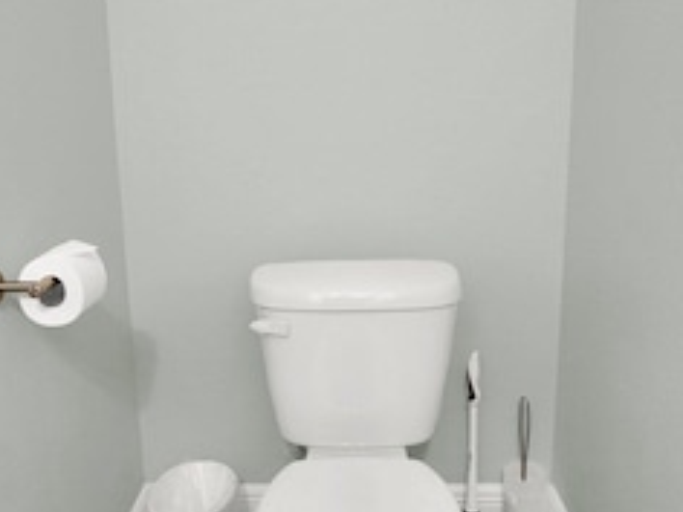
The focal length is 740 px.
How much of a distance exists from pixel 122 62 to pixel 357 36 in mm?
497

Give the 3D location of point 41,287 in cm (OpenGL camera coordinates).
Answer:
(-42, -4, -104)

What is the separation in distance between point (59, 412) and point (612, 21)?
3.92 feet

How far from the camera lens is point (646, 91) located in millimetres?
1190

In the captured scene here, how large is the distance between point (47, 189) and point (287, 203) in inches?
21.3

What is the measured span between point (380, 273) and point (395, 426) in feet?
1.02

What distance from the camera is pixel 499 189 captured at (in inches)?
63.6

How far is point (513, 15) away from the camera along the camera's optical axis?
153cm

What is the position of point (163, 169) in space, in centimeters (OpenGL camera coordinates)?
(-39, 19, -162)

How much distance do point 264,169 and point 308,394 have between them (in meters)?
0.50

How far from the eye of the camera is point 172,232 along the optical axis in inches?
65.0

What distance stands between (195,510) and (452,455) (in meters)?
0.62

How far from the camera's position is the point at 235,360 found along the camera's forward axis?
1718 mm

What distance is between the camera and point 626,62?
1267mm

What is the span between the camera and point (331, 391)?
1453mm

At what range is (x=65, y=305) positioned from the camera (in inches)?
41.4

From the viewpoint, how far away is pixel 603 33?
1.37 m

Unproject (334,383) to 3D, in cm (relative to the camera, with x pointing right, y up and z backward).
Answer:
(-1, -25, -145)
